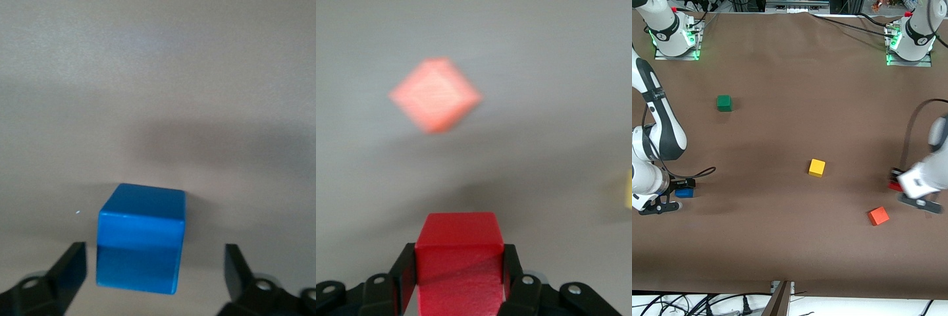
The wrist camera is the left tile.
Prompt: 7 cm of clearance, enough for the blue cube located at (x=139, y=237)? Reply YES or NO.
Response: YES

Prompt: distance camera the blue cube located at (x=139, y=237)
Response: 0.140 m

